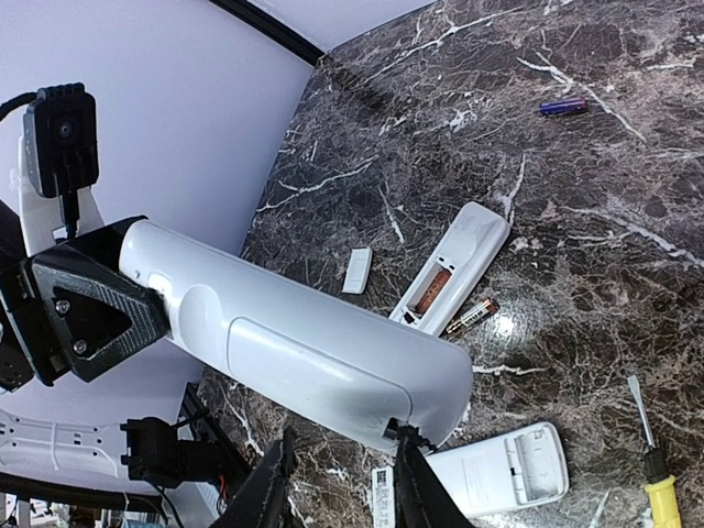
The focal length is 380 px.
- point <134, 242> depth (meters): 0.13
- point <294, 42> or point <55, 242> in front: point <55, 242>
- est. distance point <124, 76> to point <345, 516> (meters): 0.71
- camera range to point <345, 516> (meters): 0.30
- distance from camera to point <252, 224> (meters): 0.65
